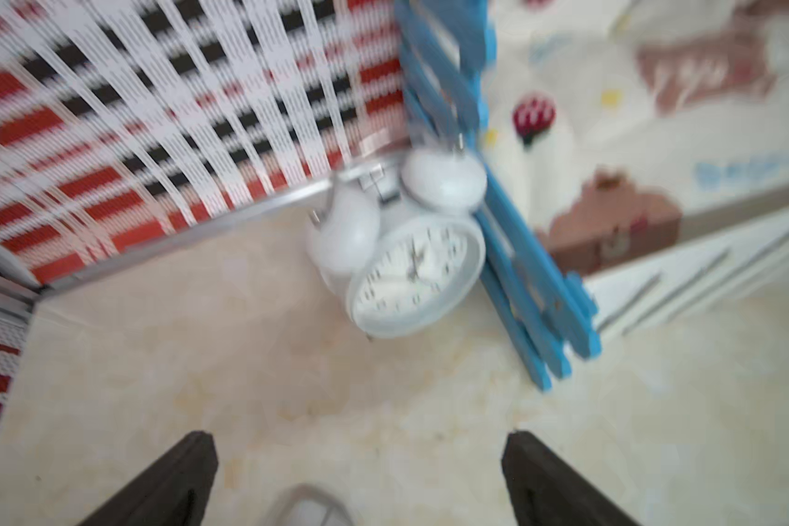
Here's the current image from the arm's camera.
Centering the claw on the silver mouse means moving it 0.029 m left and 0.151 m down.
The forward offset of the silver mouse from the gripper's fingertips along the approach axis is 0.057 m.
